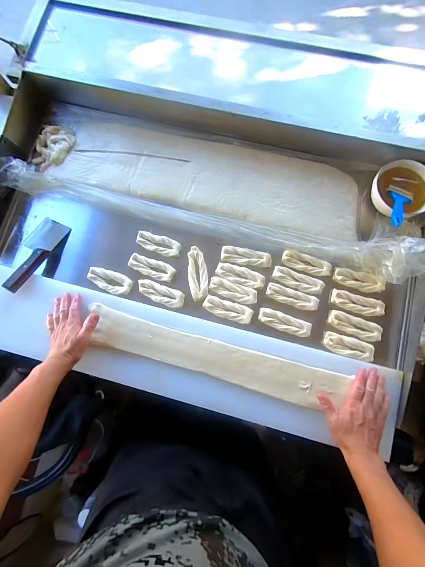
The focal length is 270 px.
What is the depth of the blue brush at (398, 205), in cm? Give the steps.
Edge pixels: (394, 187), (398, 227)
Actual size across the line of sight: about 8.3 cm
Size in the image = sqrt((398 - 394)^2 + (227 - 187)^2) = 40 px
Distance = focal length * actual size / size in the image = 270 * 8.3 / 40 = 56.0 cm
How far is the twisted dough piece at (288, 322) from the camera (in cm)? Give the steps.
Edge pixels: (258, 313), (310, 333)
Actual size across the line of sight: about 12.0 cm
Size in the image = sqrt((310 - 258)^2 + (333 - 313)^2) = 56 px
Distance = focal length * actual size / size in the image = 270 * 12.0 / 56 = 57.9 cm
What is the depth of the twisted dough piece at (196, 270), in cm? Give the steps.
Edge pixels: (196, 246), (196, 301)
Actual size across the line of sight: about 12.3 cm
Size in the image = 301 - 246 = 55 px
Distance = focal length * actual size / size in the image = 270 * 12.3 / 55 = 60.4 cm
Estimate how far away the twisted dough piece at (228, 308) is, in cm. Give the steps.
Edge pixels: (203, 302), (251, 317)
Actual size across the line of sight: about 11.1 cm
Size in the image = sqrt((251 - 203)^2 + (317 - 302)^2) = 50 px
Distance = focal length * actual size / size in the image = 270 * 11.1 / 50 = 59.9 cm
